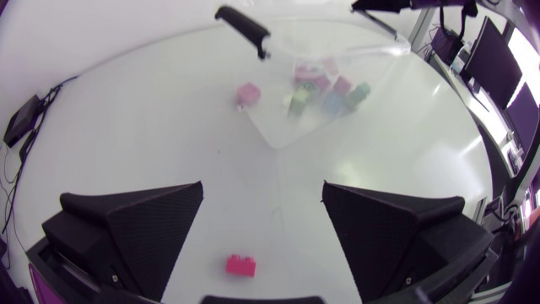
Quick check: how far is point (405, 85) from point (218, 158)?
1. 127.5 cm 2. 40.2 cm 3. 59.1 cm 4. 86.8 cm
3.
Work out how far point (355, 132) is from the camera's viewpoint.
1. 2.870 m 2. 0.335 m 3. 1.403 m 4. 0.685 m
2.
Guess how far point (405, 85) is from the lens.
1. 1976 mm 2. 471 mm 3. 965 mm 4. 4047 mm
2.
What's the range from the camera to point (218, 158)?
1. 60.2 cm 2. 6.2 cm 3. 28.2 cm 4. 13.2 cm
3.
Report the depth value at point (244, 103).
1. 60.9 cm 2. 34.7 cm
2.
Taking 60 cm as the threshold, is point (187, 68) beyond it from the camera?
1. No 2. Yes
1.
